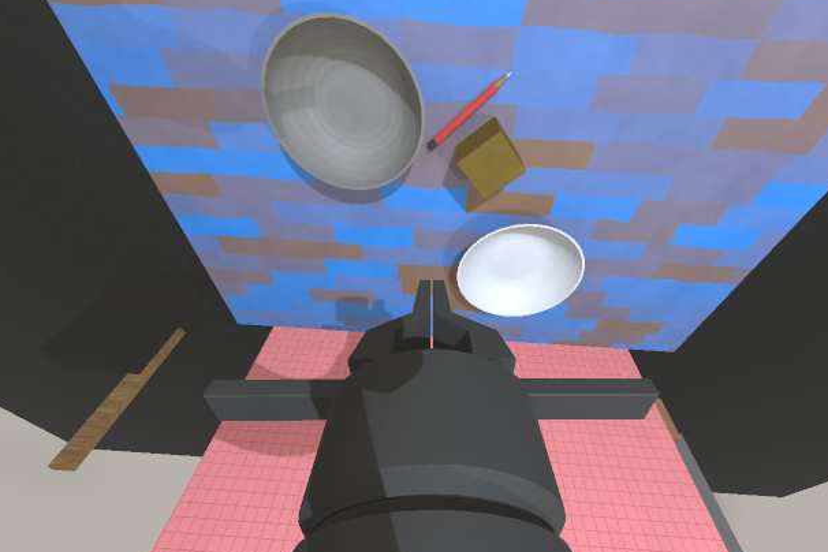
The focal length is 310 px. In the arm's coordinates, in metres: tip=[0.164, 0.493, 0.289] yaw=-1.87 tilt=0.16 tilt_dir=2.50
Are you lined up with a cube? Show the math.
Cube: at (489, 159)
Spot straight below the gripper: (444, 122)
Error right in the picture ≈ 0.045 m
Error up in the picture ≈ -0.020 m
Picture right, in the arm's axes = (cos(yaw), sin(yaw)) = (cos(-1.87), sin(-1.87)) = (-0.295, -0.956)
Picture up, in the arm's axes = (-sin(yaw), cos(yaw)) = (0.956, -0.295)
Move = error right × picture right + error up × picture up = 0.045 × (-0.295, -0.956) + (-0.020) × (0.956, -0.295) = (-0.032, -0.037) m
Goal = tip + move = (0.164, 0.493) + (-0.032, -0.037) = (0.132, 0.456) m
Length of the move = √((-0.032)² + (-0.037)²) = 0.049 m
Lined up (within 0.02 m)? 0.049 ≥ 0.02, so no
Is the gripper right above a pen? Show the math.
Pen: at (466, 112)
Spot straight below the gripper: (444, 122)
Error right in the picture ≈ 0.022 m
Error up in the picture ≈ 0.011 m
Picture right, in the arm's axes = (cos(yaw), sin(yaw)) = (cos(-1.87), sin(-1.87)) = (-0.295, -0.956)
Picture up, in the arm's axes = (-sin(yaw), cos(yaw)) = (0.956, -0.295)
Move = error right × picture right + error up × picture up = 0.022 × (-0.295, -0.956) + 0.011 × (0.956, -0.295) = (0.004, -0.024) m
Goal = tip + move = (0.164, 0.493) + (0.004, -0.024) = (0.168, 0.469) m
Length of the move = √(0.004² + (-0.024)²) = 0.024 m
Lined up (within 0.02 m)? 0.024 ≥ 0.02, so no
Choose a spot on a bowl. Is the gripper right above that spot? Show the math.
Bowl: at (343, 101)
Spot straight below the gripper: (444, 122)
Error right in the picture ≈ -0.103 m
Error up in the picture ≈ 0.019 m
Picture right, in the arm's axes = (cos(yaw), sin(yaw)) = (cos(-1.87), sin(-1.87)) = (-0.295, -0.956)
Picture up, in the arm's axes = (-sin(yaw), cos(yaw)) = (0.956, -0.295)
Move = error right × picture right + error up × picture up = -0.103 × (-0.295, -0.956) + 0.019 × (0.956, -0.295) = (0.049, 0.093) m
Goal = tip + move = (0.164, 0.493) + (0.049, 0.093) = (0.213, 0.586) m
Length of the move = √(0.049² + 0.093²) = 0.105 m
Lined up (within 0.02 m)? 0.105 ≥ 0.02, so no
